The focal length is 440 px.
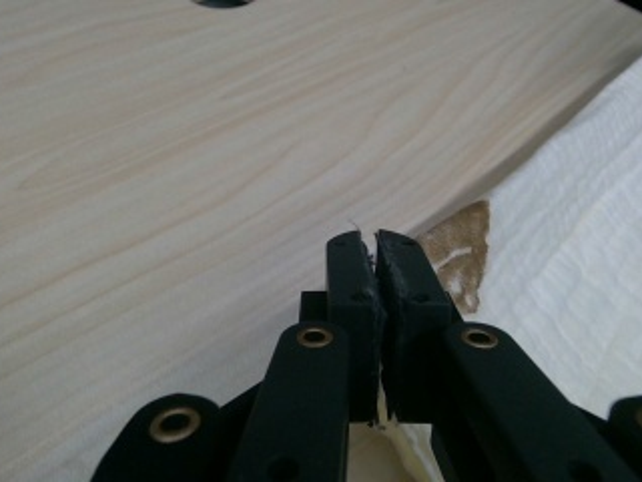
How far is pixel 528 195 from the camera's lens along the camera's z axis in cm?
19.8

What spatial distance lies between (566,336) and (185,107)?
19.9 centimetres

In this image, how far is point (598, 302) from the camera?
6.77 inches

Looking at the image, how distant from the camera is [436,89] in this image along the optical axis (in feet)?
0.797

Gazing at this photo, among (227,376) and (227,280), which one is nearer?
(227,376)

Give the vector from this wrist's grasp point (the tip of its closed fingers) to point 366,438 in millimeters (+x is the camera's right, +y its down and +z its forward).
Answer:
(1, 52, 18)

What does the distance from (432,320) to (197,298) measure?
0.346 feet

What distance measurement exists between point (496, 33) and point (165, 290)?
0.262m

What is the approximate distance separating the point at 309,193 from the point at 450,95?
109mm

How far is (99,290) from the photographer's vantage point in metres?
0.159

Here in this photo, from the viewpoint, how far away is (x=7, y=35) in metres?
0.239

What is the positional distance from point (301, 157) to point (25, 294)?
0.122 metres

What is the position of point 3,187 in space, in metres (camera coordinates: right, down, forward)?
(-0.132, -0.022, 0.182)

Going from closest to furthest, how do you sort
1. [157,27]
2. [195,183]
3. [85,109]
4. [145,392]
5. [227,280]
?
[145,392] < [227,280] < [195,183] < [85,109] < [157,27]

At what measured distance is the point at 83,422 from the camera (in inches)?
5.29

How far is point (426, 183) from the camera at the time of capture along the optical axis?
202 mm

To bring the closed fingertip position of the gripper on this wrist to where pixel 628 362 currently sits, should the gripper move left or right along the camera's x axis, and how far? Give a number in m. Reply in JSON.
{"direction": "right", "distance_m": 0.103}

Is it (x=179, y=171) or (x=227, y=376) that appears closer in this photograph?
(x=227, y=376)

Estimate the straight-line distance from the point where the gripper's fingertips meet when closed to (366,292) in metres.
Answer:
0.031

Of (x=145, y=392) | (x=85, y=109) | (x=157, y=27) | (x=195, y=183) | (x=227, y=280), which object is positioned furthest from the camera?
(x=157, y=27)

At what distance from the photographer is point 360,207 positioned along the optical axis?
19.0 centimetres

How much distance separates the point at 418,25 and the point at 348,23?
4.7cm

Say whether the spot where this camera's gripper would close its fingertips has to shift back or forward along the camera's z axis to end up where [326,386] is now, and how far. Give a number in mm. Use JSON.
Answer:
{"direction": "back", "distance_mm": 53}

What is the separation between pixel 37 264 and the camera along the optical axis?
0.164 m

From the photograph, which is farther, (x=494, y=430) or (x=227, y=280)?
(x=227, y=280)

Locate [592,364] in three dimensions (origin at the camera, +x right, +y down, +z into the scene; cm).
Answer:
(10.0, 4.5, 15.7)

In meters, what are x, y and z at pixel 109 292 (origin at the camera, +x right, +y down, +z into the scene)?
(-0.077, 0.019, 0.159)
